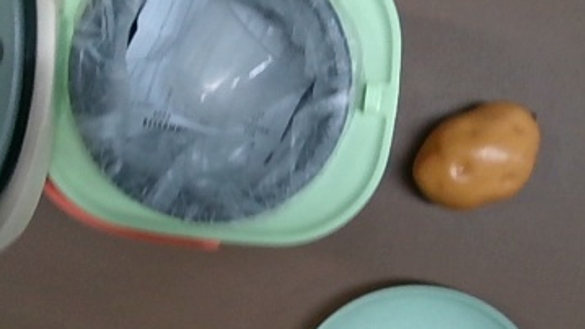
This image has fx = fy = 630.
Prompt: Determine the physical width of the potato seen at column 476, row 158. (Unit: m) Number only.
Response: 0.064

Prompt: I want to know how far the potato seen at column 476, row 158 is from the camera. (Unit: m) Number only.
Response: 0.423

